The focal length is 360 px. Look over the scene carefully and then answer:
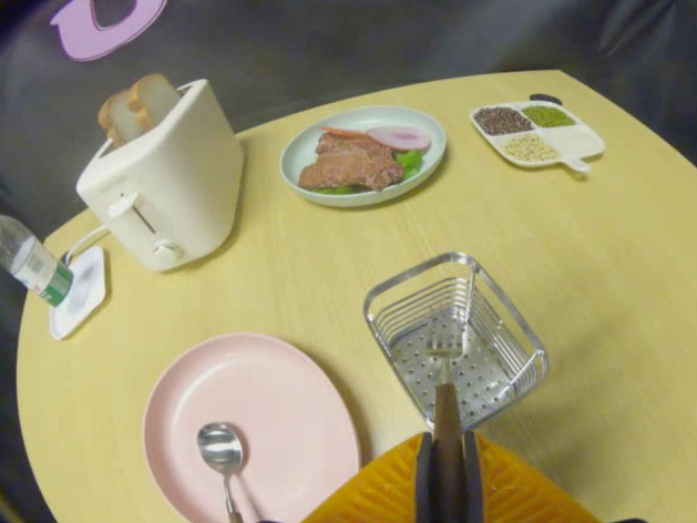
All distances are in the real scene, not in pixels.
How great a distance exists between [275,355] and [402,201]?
23.1 centimetres

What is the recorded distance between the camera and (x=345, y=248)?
1.224 ft

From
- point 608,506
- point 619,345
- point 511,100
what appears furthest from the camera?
point 511,100

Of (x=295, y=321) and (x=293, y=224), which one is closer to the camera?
(x=295, y=321)

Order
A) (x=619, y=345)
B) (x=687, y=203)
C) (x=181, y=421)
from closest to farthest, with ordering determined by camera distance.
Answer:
(x=619, y=345) → (x=181, y=421) → (x=687, y=203)

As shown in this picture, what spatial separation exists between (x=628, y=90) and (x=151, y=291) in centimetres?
108.0

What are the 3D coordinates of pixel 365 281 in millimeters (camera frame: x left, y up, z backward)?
(-15, -22, -343)

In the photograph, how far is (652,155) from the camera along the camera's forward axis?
38.0 cm

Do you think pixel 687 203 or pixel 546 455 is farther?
pixel 687 203

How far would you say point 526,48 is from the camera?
562mm

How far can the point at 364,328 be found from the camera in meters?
0.31

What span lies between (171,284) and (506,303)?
36.9 cm

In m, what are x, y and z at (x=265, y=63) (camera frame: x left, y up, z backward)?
(0.186, 0.416, -0.568)

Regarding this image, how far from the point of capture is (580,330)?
0.856ft

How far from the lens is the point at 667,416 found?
0.19 meters

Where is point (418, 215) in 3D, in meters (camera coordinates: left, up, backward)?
(-0.073, 0.057, -0.381)

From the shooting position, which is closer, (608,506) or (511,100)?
(608,506)

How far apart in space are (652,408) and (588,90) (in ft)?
2.21

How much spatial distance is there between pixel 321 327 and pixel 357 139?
0.28 meters

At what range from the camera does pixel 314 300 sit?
341 mm

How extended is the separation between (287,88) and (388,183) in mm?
423

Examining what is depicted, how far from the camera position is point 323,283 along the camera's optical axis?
35.2 centimetres

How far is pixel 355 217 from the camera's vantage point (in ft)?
1.30
